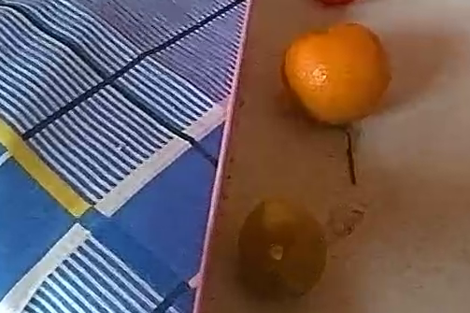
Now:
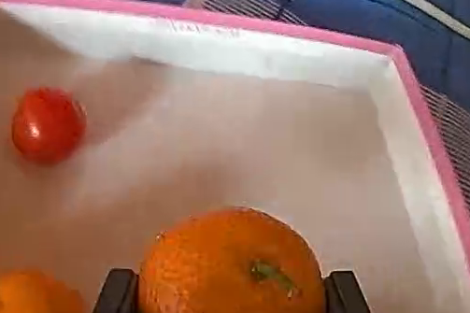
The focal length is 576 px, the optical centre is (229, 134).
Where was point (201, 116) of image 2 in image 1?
[432, 5]
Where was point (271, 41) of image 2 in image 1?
out of view
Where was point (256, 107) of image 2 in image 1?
[469, 8]
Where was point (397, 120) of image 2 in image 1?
out of view
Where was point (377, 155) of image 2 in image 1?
out of view
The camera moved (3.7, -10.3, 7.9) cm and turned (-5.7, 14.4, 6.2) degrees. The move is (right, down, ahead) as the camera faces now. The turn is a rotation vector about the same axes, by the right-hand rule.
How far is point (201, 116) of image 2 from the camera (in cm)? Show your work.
In image 1: (432, 5)
Lens distortion: too large to triangulate
Depth by eye ≈ 23.0 cm
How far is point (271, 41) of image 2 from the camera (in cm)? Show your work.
In image 1: out of view, so can't triangulate
Depth by eye ≈ 23.8 cm
